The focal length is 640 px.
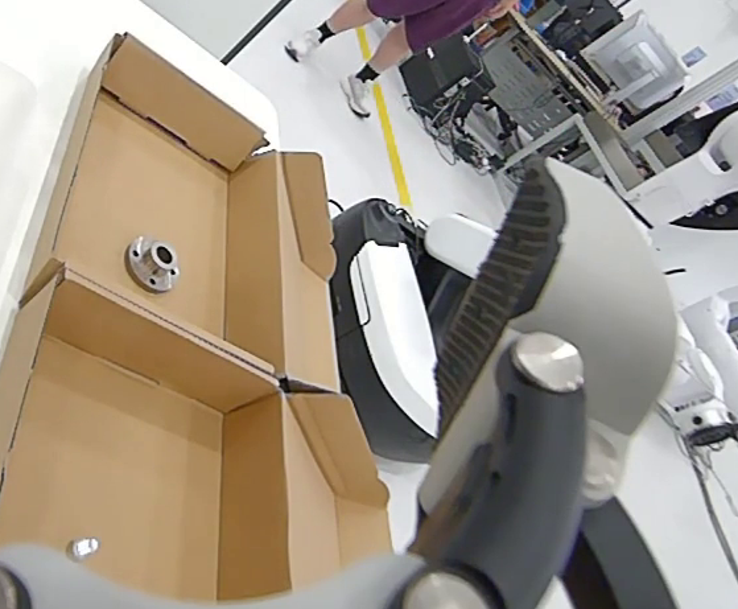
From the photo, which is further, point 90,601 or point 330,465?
point 330,465

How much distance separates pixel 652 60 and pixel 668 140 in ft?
1.943

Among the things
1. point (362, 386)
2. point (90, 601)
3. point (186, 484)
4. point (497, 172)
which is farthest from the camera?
point (497, 172)

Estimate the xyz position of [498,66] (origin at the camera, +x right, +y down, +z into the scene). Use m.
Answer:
(0.860, -1.610, 4.396)

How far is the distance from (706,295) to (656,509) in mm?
2533

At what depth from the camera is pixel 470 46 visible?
159.27 inches

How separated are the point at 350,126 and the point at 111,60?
267.0 cm

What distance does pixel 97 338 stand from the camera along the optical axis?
0.462 meters

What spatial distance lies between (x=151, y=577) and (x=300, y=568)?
0.103 metres

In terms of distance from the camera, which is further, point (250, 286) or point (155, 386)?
point (250, 286)

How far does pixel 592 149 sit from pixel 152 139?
413.3 cm

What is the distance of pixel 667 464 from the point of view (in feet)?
14.147

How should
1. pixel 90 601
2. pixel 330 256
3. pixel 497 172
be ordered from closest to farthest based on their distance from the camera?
pixel 90 601, pixel 330 256, pixel 497 172

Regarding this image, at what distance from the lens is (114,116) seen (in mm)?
620

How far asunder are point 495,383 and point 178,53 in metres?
0.812

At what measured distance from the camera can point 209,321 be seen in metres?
0.605

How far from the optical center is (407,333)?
5.791ft

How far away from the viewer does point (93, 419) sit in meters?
0.456

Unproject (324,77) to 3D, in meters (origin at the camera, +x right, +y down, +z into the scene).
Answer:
(-0.248, -1.197, 3.290)

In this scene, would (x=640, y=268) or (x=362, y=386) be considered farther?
(x=362, y=386)

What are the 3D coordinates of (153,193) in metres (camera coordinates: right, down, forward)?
(-0.223, -0.110, 0.621)

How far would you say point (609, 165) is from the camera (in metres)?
4.333

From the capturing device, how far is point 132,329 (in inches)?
18.20
